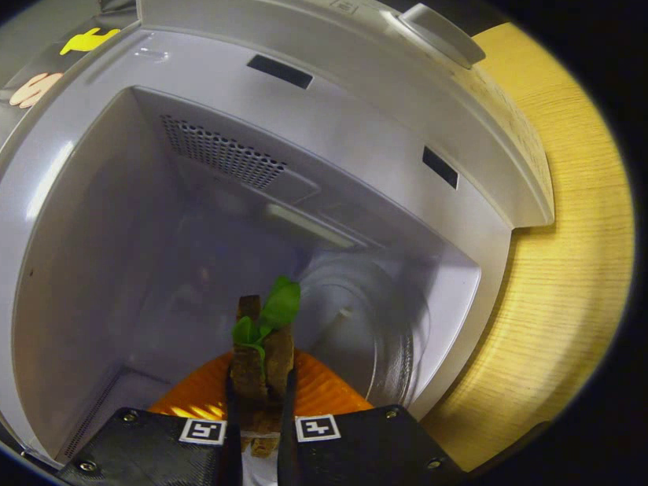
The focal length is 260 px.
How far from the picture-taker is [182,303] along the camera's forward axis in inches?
9.23

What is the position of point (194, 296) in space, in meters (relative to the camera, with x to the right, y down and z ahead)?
(-0.134, 0.065, 0.240)

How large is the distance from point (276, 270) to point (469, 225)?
0.683ft

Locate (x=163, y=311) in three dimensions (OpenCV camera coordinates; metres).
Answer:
(-0.167, 0.084, 0.225)

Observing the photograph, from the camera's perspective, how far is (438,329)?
0.393ft

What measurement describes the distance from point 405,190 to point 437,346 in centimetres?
8.8

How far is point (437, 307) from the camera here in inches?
5.00

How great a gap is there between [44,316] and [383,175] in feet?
0.521

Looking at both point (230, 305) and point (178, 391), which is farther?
point (230, 305)

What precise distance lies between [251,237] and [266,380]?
0.189m

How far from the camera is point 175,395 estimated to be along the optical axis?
0.240ft

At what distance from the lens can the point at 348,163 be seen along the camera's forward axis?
0.091 meters

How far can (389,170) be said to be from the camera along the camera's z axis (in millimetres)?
97

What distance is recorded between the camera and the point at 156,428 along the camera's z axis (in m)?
0.045

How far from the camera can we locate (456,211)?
11.1 centimetres

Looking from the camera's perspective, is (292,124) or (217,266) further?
(217,266)

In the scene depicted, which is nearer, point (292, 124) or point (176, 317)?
point (292, 124)
